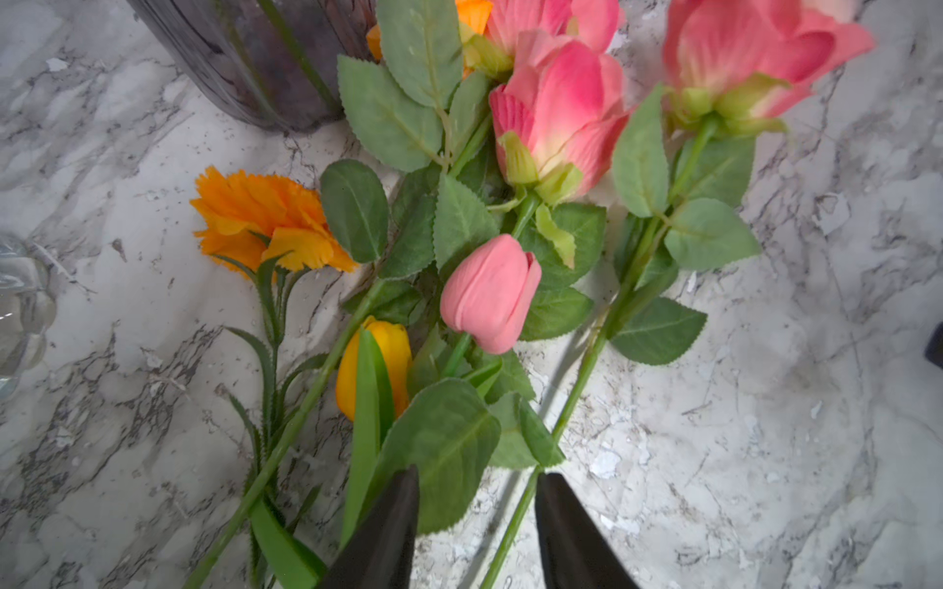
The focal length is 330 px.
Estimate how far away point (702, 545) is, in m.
0.163
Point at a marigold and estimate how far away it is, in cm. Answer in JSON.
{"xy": [250, 207], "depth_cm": 14.2}
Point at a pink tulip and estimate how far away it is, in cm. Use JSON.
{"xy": [489, 291], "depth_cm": 12.8}
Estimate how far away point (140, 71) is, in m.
0.197
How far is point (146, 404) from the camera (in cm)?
17.0
